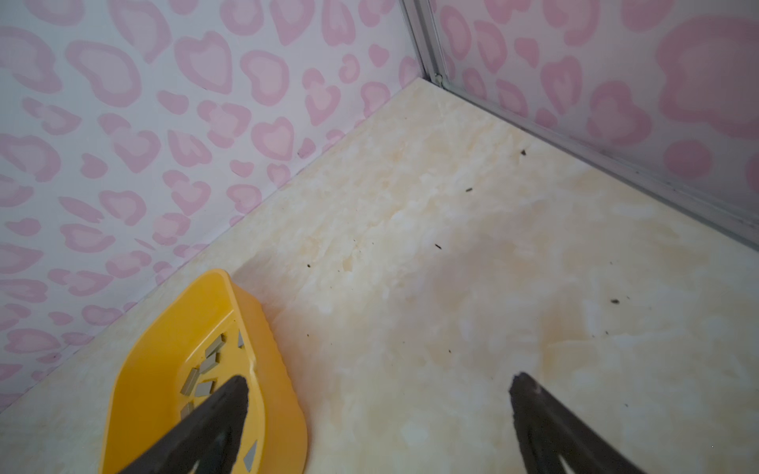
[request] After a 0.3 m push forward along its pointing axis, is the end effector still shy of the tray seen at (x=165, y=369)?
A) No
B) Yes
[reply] A
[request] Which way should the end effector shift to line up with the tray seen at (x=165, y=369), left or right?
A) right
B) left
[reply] B
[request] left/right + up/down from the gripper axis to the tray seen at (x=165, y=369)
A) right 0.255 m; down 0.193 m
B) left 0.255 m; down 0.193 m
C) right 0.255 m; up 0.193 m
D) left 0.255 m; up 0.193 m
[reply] B
